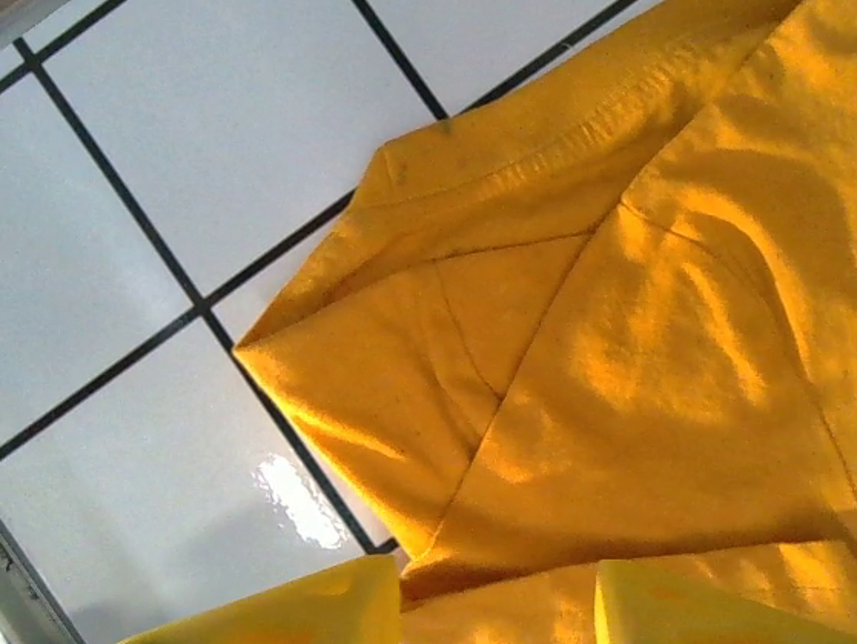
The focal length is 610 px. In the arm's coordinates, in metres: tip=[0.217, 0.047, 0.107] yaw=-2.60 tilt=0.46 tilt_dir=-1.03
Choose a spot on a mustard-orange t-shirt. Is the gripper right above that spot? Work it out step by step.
Mustard-orange t-shirt: pixel (690, 303)
Spot straight below the gripper: (494, 479)
Offset right in the image ≈ 0.061 m
Offset up in the image ≈ 0.054 m
Image right, in the arm's axes = (cos(yaw), sin(yaw)) = (cos(-2.60), sin(-2.60)) = (-0.857, -0.516)
Image up, in the arm's axes = (-sin(yaw), cos(yaw)) = (0.516, -0.857)
Move = offset right × image right + offset up × image up = 0.061 × (-0.857, -0.516) + 0.054 × (0.516, -0.857) = (-0.024, -0.078) m
Goal = tip + move = (0.217, 0.047) + (-0.024, -0.078) = (0.193, -0.031) m
Distance to move = √((-0.024)² + (-0.078)²) = 0.082 m
Lined up (within 0.02 m)? 0.082 ≥ 0.02, so no
